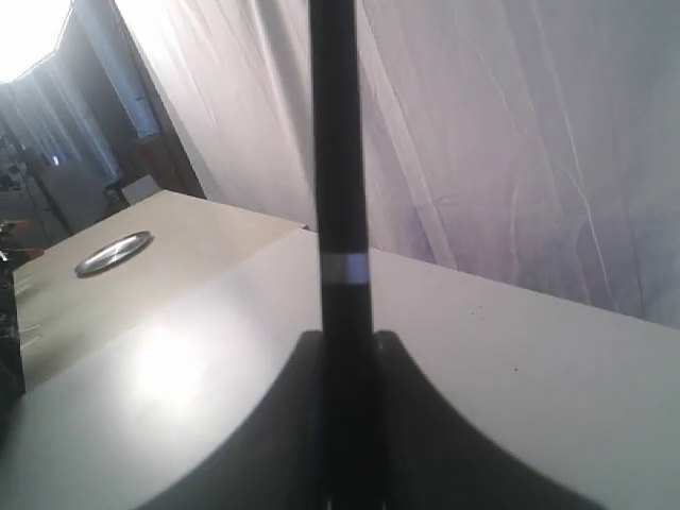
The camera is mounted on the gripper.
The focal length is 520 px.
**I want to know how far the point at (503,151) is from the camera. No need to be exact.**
From the lens, the point at (503,151) is about 77 cm away.

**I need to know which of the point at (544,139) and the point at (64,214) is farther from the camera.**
Of the point at (544,139) and the point at (64,214), the camera is farther from the point at (64,214).

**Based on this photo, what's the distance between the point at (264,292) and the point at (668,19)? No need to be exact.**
The vector from the point at (264,292) to the point at (668,19) has a length of 77 cm.

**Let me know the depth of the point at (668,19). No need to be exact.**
The distance from the camera to the point at (668,19) is 51 cm.

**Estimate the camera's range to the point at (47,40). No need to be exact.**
The camera sees the point at (47,40) at a depth of 226 cm.

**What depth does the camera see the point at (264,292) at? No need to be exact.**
From where the picture was taken, the point at (264,292) is about 103 cm away.

